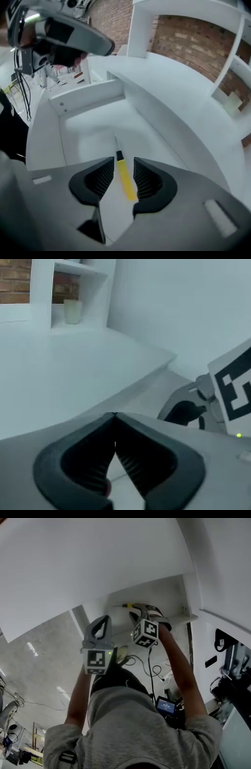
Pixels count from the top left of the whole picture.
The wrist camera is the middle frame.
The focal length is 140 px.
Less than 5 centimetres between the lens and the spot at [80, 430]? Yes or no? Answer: No.
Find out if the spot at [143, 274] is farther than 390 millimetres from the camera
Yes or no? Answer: Yes.
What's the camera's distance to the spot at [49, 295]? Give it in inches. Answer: Around 14.4 inches.
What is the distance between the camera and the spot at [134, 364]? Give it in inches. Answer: It's about 14.0 inches away.
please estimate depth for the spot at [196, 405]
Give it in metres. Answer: The depth is 0.193 metres.
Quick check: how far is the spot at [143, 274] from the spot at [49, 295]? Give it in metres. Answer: Just about 0.646 metres.
